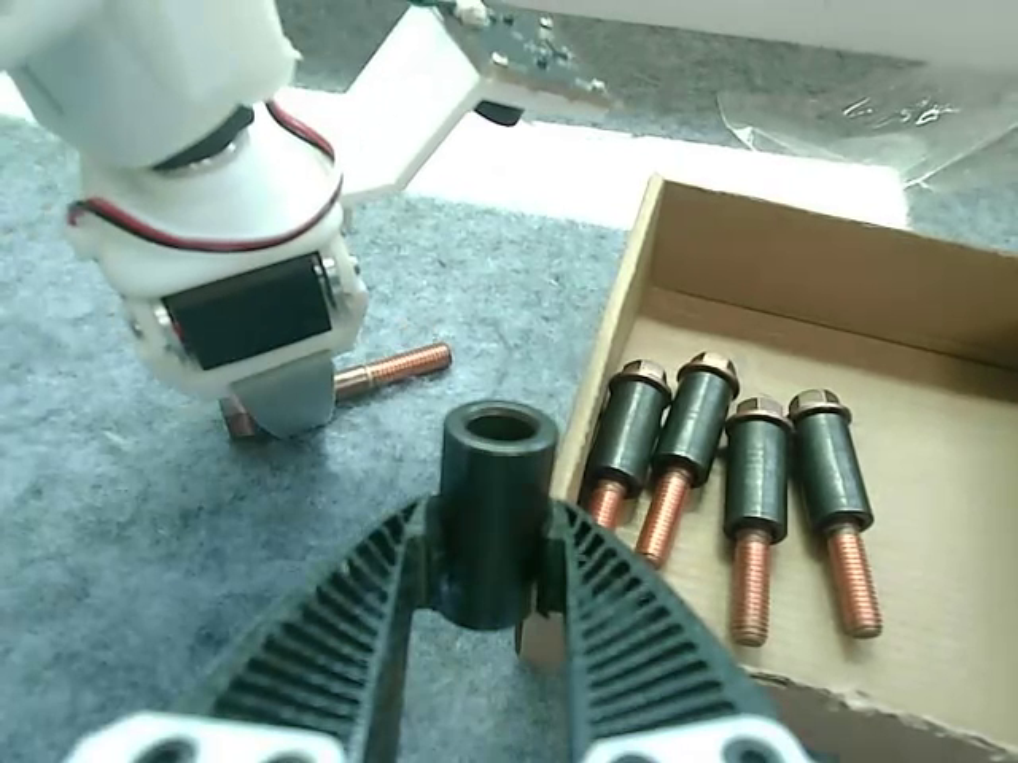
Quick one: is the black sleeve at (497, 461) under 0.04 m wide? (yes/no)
yes
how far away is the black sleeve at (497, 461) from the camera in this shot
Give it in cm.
Estimated at 11.5 cm.
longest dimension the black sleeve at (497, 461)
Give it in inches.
1.6 in, roughly.
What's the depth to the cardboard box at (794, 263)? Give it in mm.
Roughly 252 mm.
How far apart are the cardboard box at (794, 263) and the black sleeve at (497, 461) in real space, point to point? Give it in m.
approx 0.178 m
